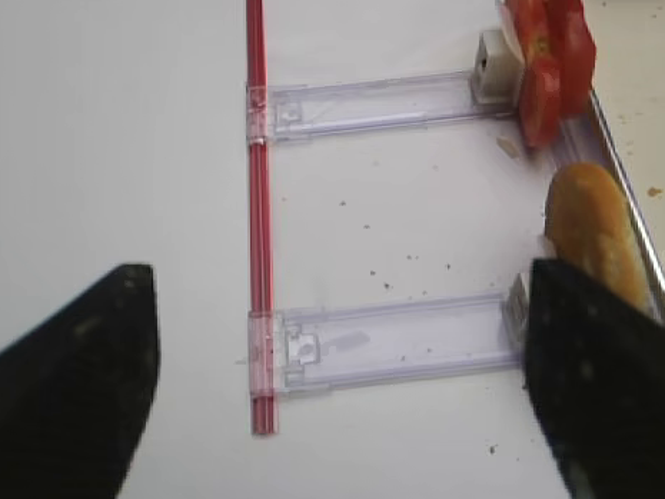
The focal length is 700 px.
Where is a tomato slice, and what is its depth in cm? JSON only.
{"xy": [541, 96], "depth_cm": 34.0}
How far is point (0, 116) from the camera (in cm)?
41.9
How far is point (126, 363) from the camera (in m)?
0.10
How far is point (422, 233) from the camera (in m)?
0.36
